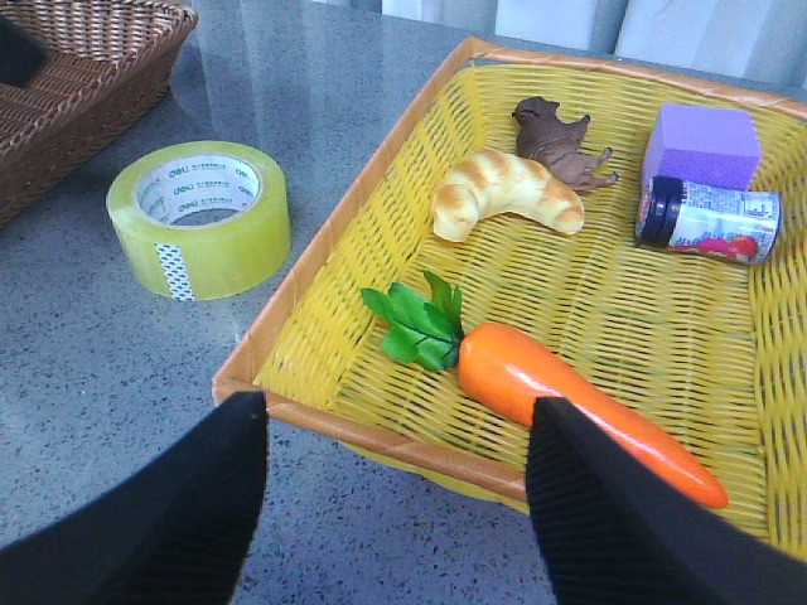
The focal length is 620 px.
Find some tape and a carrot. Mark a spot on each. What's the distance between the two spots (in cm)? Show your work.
Tape: at (180, 183), depth ≈ 43.5 cm
Carrot: at (506, 368), depth ≈ 30.8 cm
Offset in the image plane ≈ 23.4 cm
Depth offset = 43.5 - 30.8 = 12.7 cm
Straight-line distance = √(offset in the image plane² + depth offset²) = √(23.4² + 12.7²) = 26.6 cm
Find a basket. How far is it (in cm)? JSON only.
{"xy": [694, 339], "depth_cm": 37.2}
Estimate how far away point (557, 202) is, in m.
0.427
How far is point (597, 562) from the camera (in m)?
0.085
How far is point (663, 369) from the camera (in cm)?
35.5
